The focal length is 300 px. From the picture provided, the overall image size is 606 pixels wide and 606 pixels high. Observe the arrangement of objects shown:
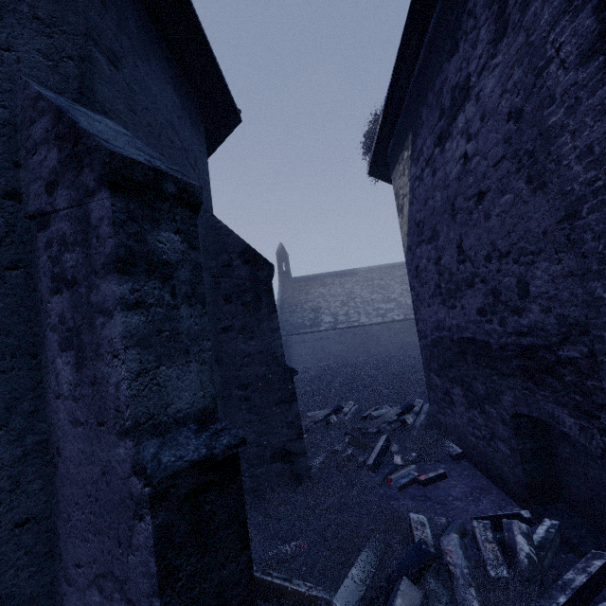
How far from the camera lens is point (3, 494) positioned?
2043 mm

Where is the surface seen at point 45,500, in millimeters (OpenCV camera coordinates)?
(-1826, 1402, 2152)

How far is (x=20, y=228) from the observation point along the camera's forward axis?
2303 mm

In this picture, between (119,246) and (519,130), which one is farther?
(519,130)

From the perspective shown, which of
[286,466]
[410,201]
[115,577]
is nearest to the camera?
[115,577]

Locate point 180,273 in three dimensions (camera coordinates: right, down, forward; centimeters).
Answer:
(-87, -21, 215)

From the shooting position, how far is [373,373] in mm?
15383

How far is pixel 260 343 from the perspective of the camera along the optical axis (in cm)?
513

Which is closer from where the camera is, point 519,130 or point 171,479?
point 171,479

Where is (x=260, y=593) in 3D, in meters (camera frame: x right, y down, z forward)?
(-0.40, 2.78, 2.90)

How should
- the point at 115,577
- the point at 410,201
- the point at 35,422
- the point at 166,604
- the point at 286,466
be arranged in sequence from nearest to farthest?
the point at 166,604, the point at 115,577, the point at 35,422, the point at 286,466, the point at 410,201

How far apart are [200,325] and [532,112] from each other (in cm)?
371

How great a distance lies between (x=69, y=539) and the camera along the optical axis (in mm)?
2020

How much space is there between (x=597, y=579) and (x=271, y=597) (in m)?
3.15

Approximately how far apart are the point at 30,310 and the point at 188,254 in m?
1.26

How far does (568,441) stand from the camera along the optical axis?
3.75 m

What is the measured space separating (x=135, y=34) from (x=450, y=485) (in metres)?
7.93

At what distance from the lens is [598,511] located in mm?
3430

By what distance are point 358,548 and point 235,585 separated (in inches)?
81.2

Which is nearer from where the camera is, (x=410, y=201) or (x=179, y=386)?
(x=179, y=386)

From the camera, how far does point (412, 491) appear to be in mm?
5051

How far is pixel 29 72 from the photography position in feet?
8.16

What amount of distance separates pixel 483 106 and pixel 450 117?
93 centimetres
